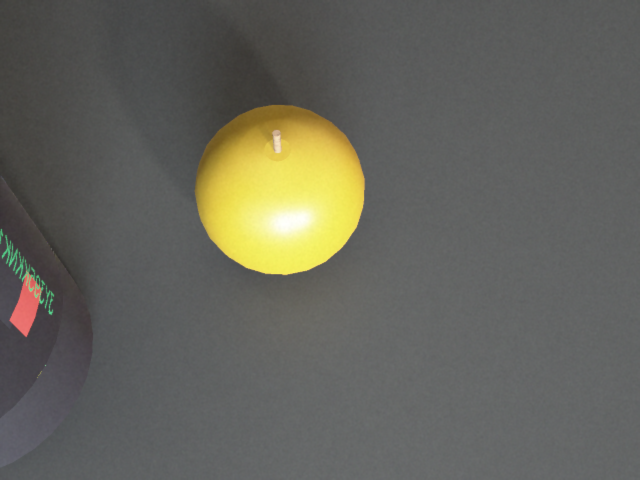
How far from the camera would you say the spot at pixel [277, 151] is (inches)? A rough figure will do. Reply in plain English.
Answer: The z-distance from the camera to the spot at pixel [277, 151] is 10 in.
How far back from the lens is the spot at pixel [275, 40] (inches)? A rough figure will do. Reply in plain English.
Answer: In camera coordinates, the spot at pixel [275, 40] has a depth of 14 in.
Where along the depth axis is the spot at pixel [337, 302], counting from the camera (inches)? A rough figure will do. Reply in plain English.
Answer: The distance between the lens and the spot at pixel [337, 302] is 12 in.
Give the depth of the spot at pixel [247, 423] relative to the camera. I need it in inches. A rough figure will do. Reply in plain English.
Answer: Judging by eye, the spot at pixel [247, 423] is 11 in from the camera.
